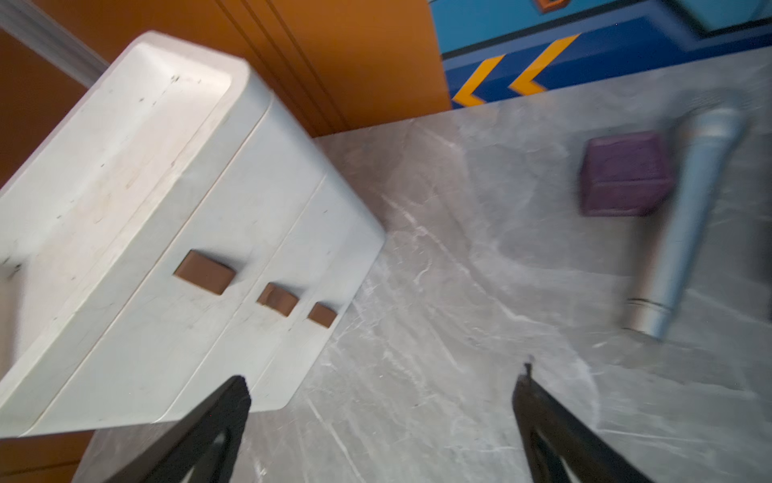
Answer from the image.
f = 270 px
**Question:** how much to nudge the hand left or right for the grey metal tube
(in m) No need to be exact.
**Answer:** right by 0.27

**Question:** Say how the jaws should travel, in their own frame, to arrive at the small purple cube. (in m) No need to be exact.
**Answer:** right by 0.22, up by 0.03, forward by 0.18

**Question:** The brown handle, left or right of the fingertips, and how much? (in m) No need to be exact.
**Answer:** left by 0.13

